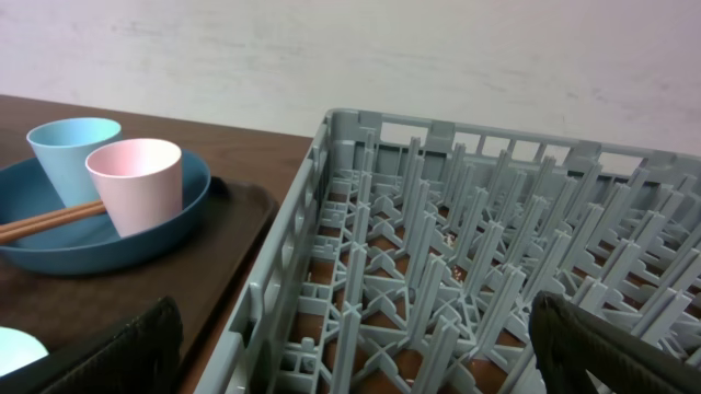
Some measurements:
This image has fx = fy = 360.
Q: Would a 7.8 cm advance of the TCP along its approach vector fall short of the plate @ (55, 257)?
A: yes
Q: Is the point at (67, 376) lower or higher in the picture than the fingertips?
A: The point at (67, 376) is lower in the picture.
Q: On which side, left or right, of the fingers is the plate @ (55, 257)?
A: From what I can see, left.
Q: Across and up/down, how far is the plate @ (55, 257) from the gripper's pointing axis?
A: Go 22.4 cm left and 8.4 cm down.
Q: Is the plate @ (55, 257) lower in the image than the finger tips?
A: No.
